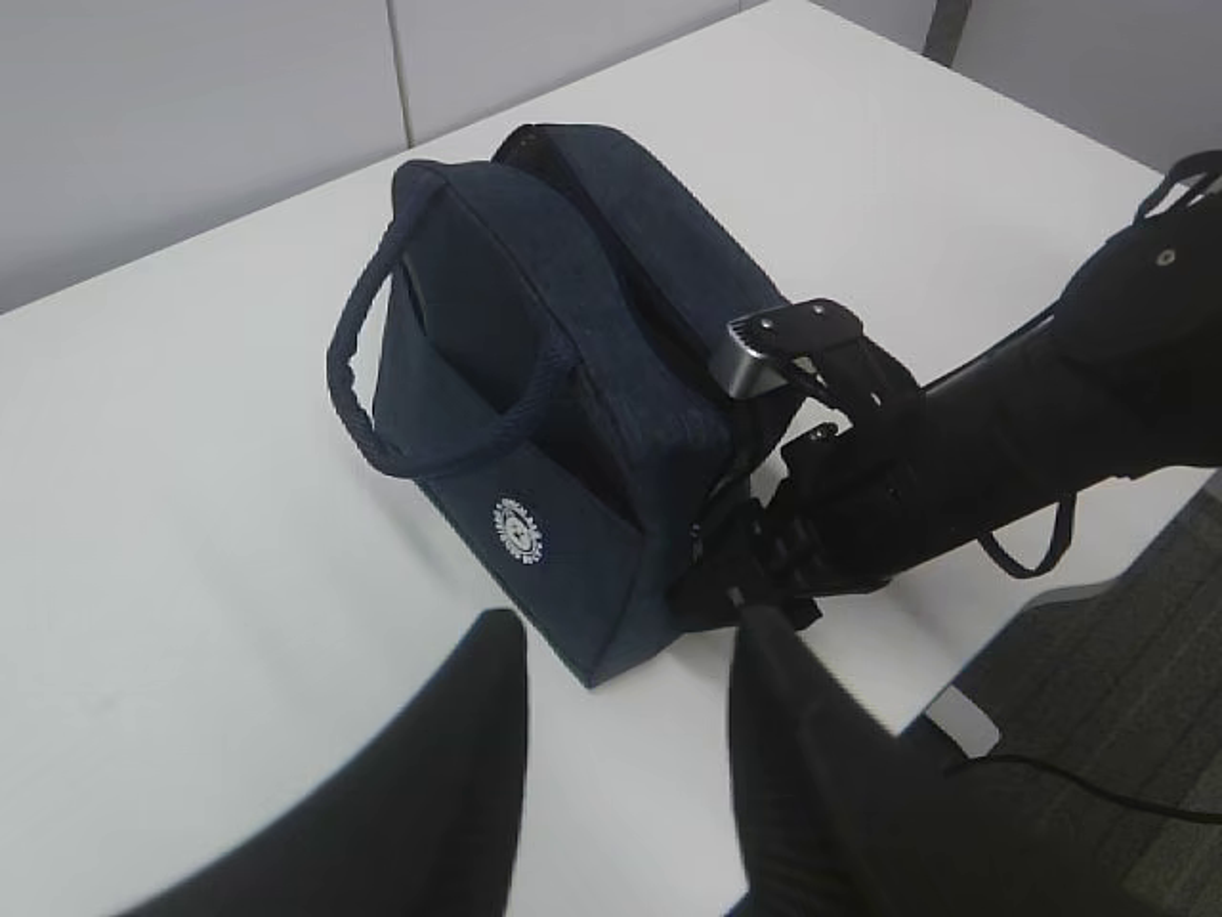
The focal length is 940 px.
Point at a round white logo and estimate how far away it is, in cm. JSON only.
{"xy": [520, 533], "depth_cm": 43.7}
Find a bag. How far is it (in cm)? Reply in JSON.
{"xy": [566, 287], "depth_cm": 36.2}
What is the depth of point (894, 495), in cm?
35.7
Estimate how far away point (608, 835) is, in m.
0.428
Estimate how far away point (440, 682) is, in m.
0.096
